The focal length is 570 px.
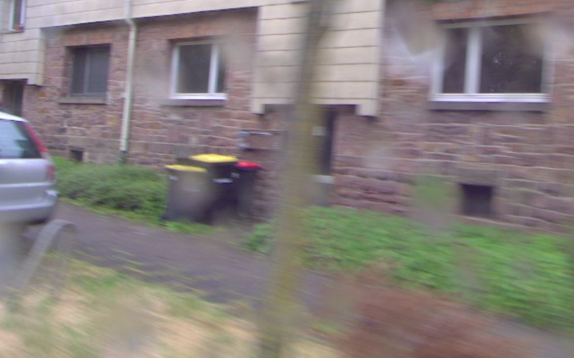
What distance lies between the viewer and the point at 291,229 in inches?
122

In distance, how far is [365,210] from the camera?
8556 millimetres

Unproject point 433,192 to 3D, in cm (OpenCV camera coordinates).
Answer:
(218, 19, 818)

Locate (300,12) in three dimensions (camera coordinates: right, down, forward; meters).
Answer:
(0.08, -0.88, 3.11)

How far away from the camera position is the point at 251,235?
7.90 m

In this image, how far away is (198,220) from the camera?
9.44 m

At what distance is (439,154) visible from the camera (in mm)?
8178

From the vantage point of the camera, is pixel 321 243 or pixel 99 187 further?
pixel 99 187

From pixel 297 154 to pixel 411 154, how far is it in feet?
18.7

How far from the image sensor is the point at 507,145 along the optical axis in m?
7.55

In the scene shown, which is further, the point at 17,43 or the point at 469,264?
the point at 17,43

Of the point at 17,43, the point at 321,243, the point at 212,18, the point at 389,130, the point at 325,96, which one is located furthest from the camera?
the point at 17,43

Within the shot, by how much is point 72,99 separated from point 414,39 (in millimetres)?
9213

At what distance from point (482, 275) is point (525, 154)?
96.3 inches

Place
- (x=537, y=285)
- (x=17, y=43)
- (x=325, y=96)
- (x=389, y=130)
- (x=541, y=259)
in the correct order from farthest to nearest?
(x=17, y=43) > (x=389, y=130) > (x=541, y=259) > (x=537, y=285) > (x=325, y=96)

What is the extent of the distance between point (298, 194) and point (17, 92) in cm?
1525

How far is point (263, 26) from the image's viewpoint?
10.2 meters

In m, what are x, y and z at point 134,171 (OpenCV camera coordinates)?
(-2.79, -0.13, 11.14)

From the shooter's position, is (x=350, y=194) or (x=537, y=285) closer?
(x=537, y=285)

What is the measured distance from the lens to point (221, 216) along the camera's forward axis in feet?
30.5

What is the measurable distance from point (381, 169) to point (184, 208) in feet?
9.95

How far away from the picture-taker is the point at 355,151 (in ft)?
29.9

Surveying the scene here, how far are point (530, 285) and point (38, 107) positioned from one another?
13021mm
